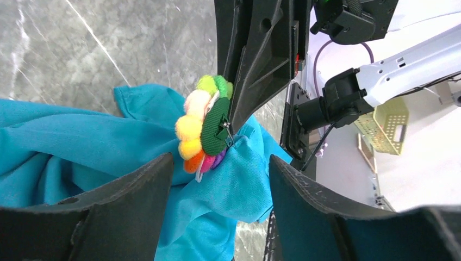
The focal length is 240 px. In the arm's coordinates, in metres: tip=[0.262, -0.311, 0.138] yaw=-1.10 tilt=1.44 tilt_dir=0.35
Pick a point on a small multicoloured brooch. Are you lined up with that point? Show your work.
Small multicoloured brooch: at (202, 126)
Where the gripper would land if lowered vertically: (200, 168)
Gap right in the picture ≈ -0.014 m
Gap up in the picture ≈ 0.019 m
Picture right, in the arm's axes = (cos(yaw), sin(yaw)) = (cos(-1.10), sin(-1.10)) = (0.454, -0.891)
Picture up, in the arm's axes = (-sin(yaw), cos(yaw)) = (0.891, 0.454)
Move = gap right · picture right + gap up · picture up = -0.014 · (0.454, -0.891) + 0.019 · (0.891, 0.454) = (0.011, 0.021) m
Target = tip + move = (0.262, -0.311) + (0.011, 0.021) = (0.273, -0.290) m
Length of the move = √(0.011² + 0.021²) = 0.024 m
Lined up (within 0.02 m)? 0.024 ≥ 0.02, so no
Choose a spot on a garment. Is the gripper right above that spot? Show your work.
Garment: at (71, 148)
Where the gripper would land if lowered vertically: (200, 168)
Gap right in the picture ≈ -0.071 m
Gap up in the picture ≈ 0.012 m
Picture right, in the arm's axes = (cos(yaw), sin(yaw)) = (cos(-1.10), sin(-1.10)) = (0.454, -0.891)
Picture up, in the arm's axes = (-sin(yaw), cos(yaw)) = (0.891, 0.454)
Move = gap right · picture right + gap up · picture up = -0.071 · (0.454, -0.891) + 0.012 · (0.891, 0.454) = (-0.022, 0.069) m
Target = tip + move = (0.262, -0.311) + (-0.022, 0.069) = (0.240, -0.242) m
Length of the move = √((-0.022)² + 0.069²) = 0.072 m
Lined up (within 0.02 m)? 0.072 ≥ 0.02, so no
